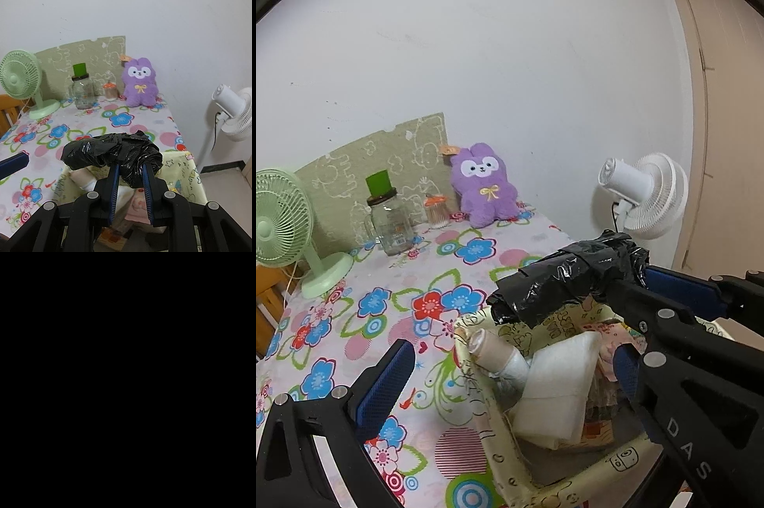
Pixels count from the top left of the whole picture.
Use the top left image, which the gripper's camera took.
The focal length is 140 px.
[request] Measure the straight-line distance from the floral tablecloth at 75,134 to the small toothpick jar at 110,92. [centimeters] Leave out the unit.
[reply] 25.6
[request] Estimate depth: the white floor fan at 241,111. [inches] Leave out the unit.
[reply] 19.4
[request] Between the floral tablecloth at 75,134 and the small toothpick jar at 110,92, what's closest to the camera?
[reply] floral tablecloth
